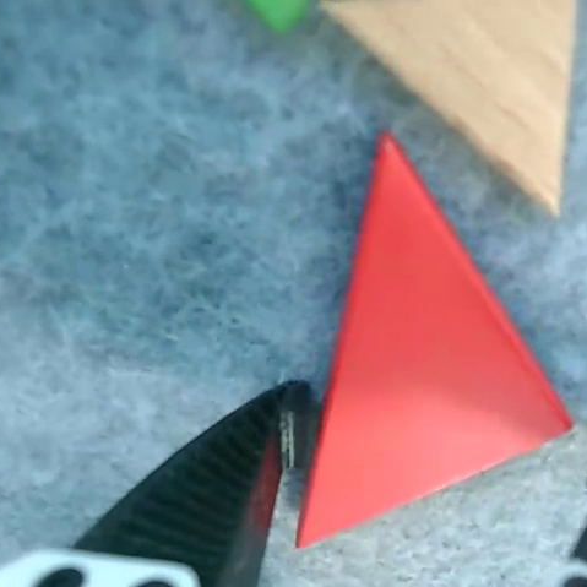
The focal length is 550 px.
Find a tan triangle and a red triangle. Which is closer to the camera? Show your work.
Tan triangle: at (487, 60), depth ≈ 7.7 cm
Red triangle: at (440, 396), depth ≈ 10.6 cm
Comparison: 7.7 < 10.6
Closer: tan triangle
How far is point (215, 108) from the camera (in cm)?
9.0
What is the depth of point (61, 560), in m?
0.072
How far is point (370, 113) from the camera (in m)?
0.090
